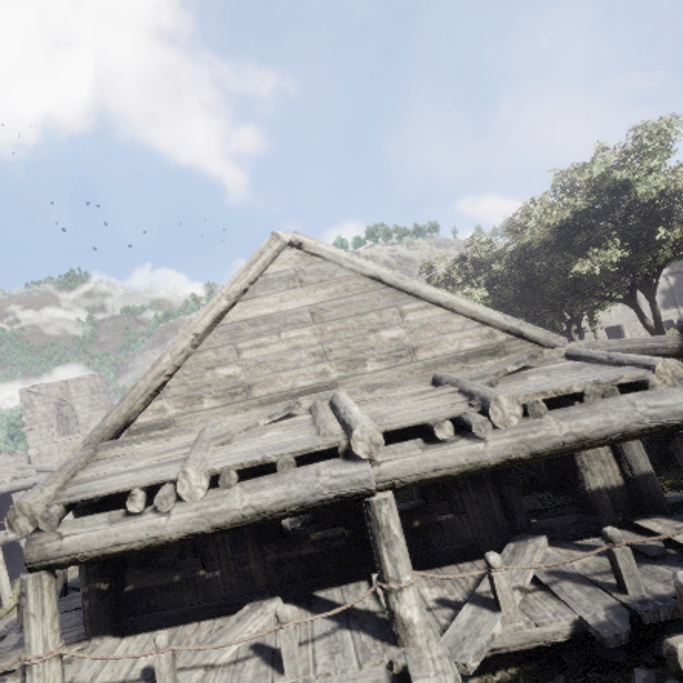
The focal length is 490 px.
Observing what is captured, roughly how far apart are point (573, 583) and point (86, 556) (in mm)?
6322

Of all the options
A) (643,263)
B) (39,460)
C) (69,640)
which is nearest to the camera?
(69,640)

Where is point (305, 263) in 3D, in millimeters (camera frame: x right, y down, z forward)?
(-703, -1362, 8980)

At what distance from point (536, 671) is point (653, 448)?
7.07 meters

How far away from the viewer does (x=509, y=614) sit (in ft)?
19.7

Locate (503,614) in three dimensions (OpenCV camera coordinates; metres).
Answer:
(1.94, 3.33, 5.99)

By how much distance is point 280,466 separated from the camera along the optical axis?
6.21 meters

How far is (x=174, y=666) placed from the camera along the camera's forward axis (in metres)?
5.50

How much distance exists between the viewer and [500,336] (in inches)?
358

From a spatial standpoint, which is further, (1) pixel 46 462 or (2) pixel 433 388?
(1) pixel 46 462

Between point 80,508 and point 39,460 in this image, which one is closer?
point 80,508

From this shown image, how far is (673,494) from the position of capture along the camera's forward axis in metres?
9.40

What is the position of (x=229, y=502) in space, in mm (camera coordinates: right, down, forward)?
(-1419, 2033, 5920)

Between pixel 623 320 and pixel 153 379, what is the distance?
35350 mm

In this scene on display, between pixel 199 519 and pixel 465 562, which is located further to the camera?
pixel 465 562

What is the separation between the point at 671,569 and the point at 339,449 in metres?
4.66

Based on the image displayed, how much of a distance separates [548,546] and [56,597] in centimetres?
734

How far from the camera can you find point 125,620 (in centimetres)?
738

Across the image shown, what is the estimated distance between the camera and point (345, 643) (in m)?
6.02

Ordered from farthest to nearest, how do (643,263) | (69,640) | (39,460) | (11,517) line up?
(39,460)
(643,263)
(69,640)
(11,517)

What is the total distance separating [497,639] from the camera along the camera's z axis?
19.3ft

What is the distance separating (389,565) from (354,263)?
5159mm

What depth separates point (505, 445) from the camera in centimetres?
642
